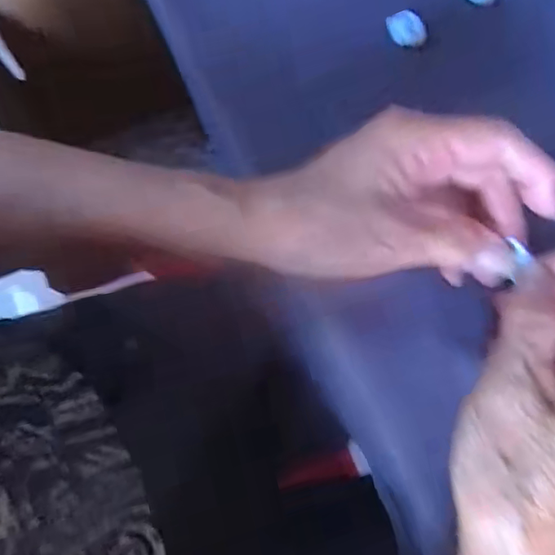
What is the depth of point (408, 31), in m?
0.336
